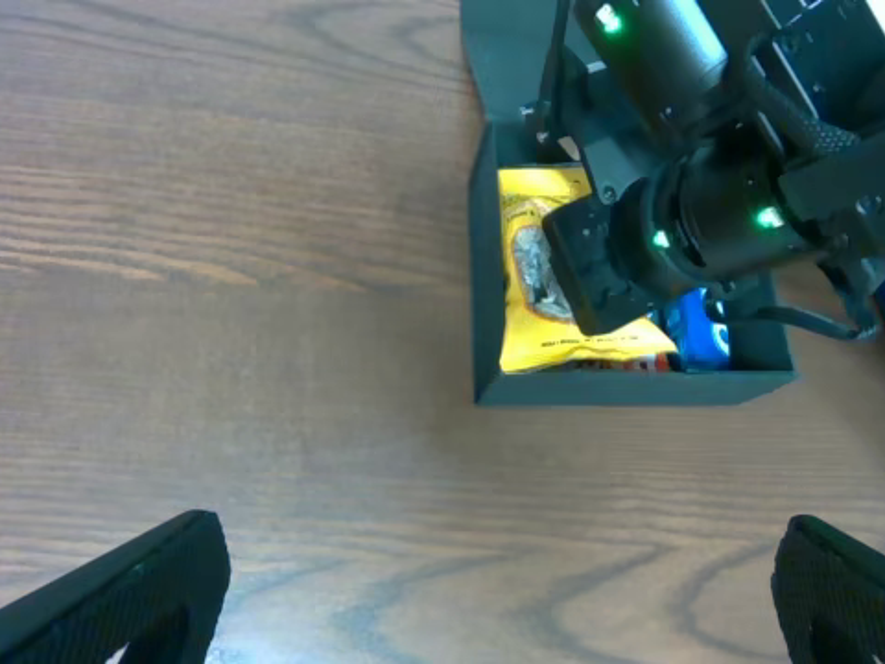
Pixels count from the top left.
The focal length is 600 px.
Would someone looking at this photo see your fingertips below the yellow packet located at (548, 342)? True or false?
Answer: True.
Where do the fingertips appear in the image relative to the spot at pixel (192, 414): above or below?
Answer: The fingertips appear below the spot at pixel (192, 414) in the image.
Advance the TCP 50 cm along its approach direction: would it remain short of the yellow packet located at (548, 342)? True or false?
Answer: False.
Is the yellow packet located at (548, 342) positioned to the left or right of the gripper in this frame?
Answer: Right, that's it.
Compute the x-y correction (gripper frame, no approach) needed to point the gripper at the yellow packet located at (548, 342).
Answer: Move 3.0 cm right and 8.3 cm down.
